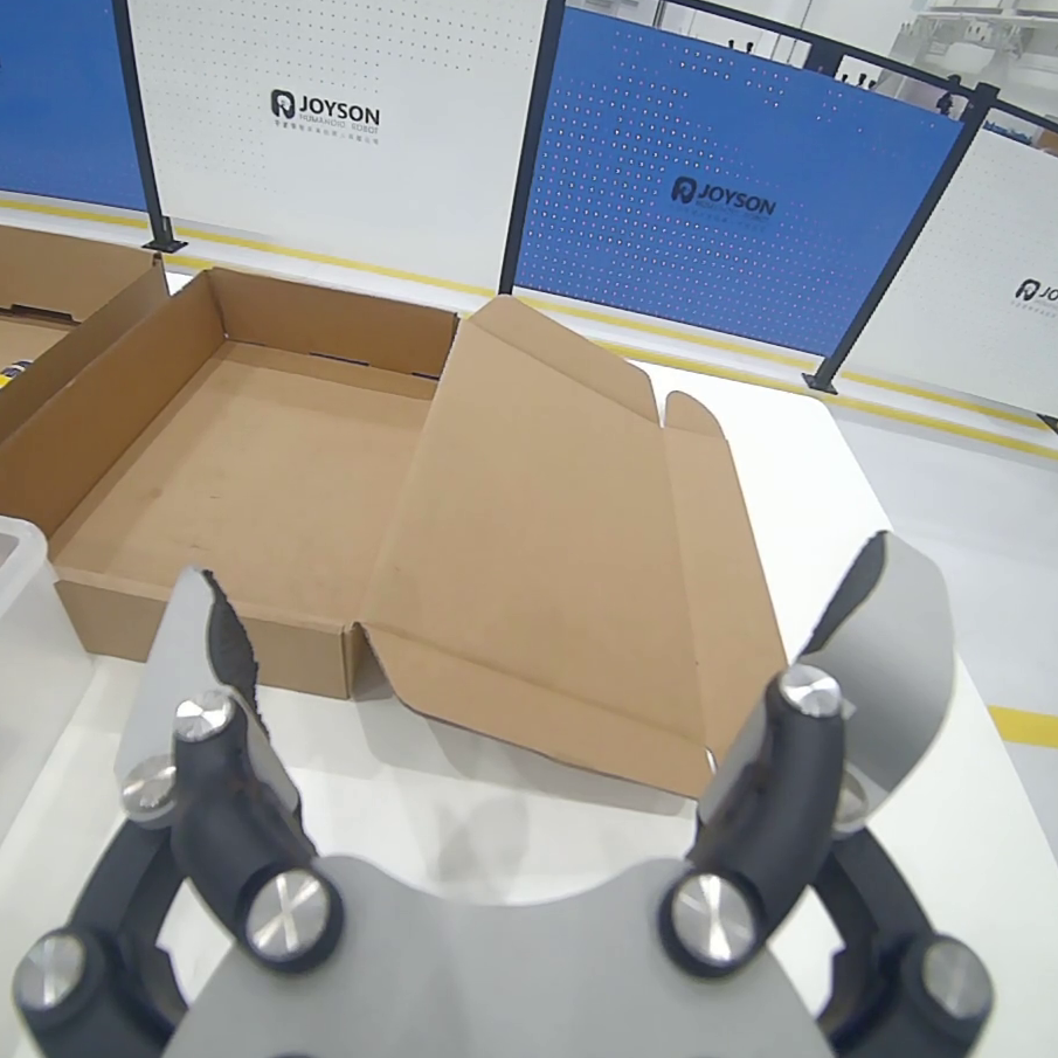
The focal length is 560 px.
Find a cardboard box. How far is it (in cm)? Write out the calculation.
Position in the image: (540, 553)
Edges: (38, 410), (765, 586)
Span in the image = sqrt((765 - 38)^2 + (586 - 410)^2) = 748 px
Physical span: about 48.1 cm
Distance = focal length * physical span / span in the image = 560 * 48.1 / 748 = 36.0 cm
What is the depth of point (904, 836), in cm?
29.6
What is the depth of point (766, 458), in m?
0.523
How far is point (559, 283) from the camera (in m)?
2.316
